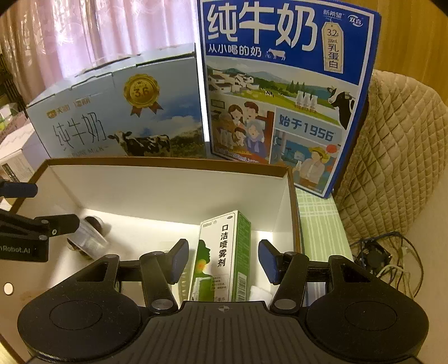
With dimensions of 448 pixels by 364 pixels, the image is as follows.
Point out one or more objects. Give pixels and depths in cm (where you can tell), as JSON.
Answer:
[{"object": "clear case", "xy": [87, 238]}, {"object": "white box", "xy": [168, 165], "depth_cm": 21.0}, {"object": "quilted cushion", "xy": [398, 157], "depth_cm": 32.5}]

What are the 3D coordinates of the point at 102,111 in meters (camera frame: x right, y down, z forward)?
(-0.163, -0.110, 0.232)

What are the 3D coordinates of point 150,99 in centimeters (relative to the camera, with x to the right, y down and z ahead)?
(-9.1, -11.8, 23.4)

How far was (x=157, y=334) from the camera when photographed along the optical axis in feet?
0.142

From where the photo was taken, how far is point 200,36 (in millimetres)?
230

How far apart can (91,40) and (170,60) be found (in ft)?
3.798

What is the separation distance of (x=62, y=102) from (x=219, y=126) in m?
0.251

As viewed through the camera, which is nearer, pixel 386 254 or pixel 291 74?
pixel 291 74

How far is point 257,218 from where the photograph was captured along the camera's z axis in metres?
0.251

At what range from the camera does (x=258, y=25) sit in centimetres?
18.3

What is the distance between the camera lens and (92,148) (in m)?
0.271

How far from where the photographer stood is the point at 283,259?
99 millimetres

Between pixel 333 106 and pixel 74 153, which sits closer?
pixel 333 106

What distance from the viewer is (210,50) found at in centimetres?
24.0

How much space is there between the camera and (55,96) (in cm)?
19.4

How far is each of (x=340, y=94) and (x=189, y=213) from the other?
237 mm

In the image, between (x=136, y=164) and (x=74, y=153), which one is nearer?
(x=136, y=164)

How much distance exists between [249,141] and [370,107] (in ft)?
0.730
